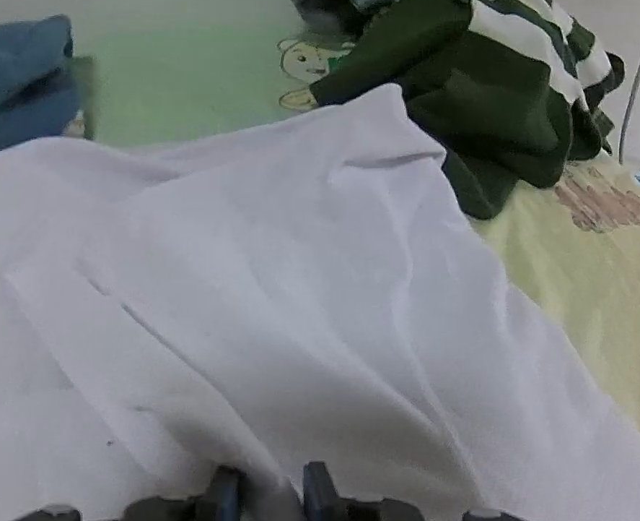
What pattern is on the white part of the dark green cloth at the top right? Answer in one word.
Stripes
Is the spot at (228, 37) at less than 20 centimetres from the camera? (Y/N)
N.
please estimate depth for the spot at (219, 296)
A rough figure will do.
Approx. 20 centimetres.
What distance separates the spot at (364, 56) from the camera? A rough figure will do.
Approx. 40 centimetres.
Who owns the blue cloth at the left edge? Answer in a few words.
Can't tell from the photo
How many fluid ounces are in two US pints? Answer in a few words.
32 fluid ounces
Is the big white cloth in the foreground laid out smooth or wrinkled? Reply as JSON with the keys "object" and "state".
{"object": "white cloth", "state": "wrinkled"}
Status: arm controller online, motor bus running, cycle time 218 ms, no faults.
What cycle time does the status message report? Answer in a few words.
218 ms
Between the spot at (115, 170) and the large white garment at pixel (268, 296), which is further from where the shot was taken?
The spot at (115, 170).
